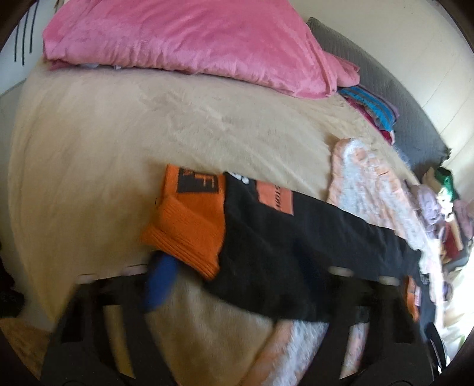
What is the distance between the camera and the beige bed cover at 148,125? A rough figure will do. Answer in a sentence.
From the lens, the beige bed cover at 148,125 is about 18 centimeters away.
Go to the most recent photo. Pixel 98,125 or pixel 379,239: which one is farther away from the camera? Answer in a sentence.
Checking pixel 98,125 against pixel 379,239, the farther from the camera turns out to be pixel 379,239.
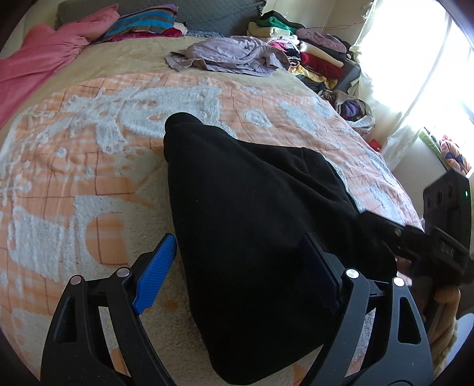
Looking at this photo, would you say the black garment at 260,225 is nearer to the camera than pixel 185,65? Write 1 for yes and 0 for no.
1
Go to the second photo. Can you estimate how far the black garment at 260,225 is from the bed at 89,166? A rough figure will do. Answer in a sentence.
The distance separating the bed at 89,166 and the black garment at 260,225 is roughly 21 centimeters.
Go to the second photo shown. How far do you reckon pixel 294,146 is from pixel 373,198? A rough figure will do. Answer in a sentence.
Measured in 3D, the distance from pixel 294,146 to pixel 373,198 is 19 centimeters.
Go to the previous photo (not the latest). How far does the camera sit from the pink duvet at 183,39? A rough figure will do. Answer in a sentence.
The estimated depth of the pink duvet at 183,39 from the camera is 21 centimeters.
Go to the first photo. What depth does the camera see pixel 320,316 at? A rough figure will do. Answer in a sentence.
From the look of it, pixel 320,316 is 11 centimeters from the camera.
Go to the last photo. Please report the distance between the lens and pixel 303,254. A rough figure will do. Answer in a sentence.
Pixel 303,254 sits 11 centimeters from the camera.
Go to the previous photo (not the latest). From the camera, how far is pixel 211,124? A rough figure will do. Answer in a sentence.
Seen from the camera, pixel 211,124 lies at a depth of 22 centimeters.
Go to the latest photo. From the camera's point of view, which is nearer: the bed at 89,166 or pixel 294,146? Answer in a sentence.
Of the bed at 89,166 and pixel 294,146, the camera is closer to the bed at 89,166.
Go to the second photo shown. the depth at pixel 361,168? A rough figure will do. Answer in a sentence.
Along the camera's viewing axis, pixel 361,168 is 35 centimeters out.
